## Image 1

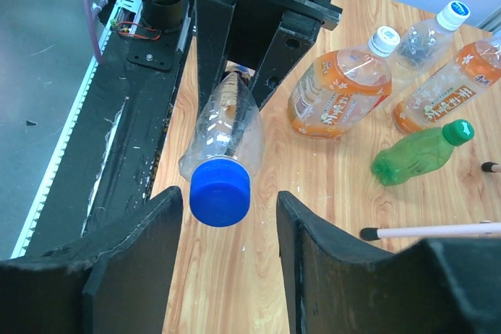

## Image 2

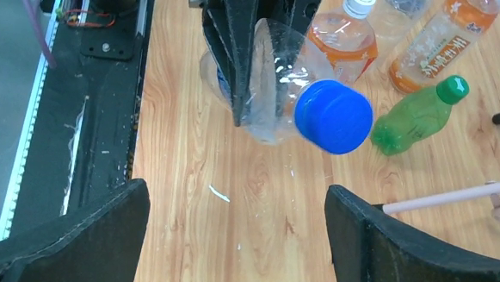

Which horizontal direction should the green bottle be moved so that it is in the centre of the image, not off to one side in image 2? left
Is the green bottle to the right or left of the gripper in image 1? right
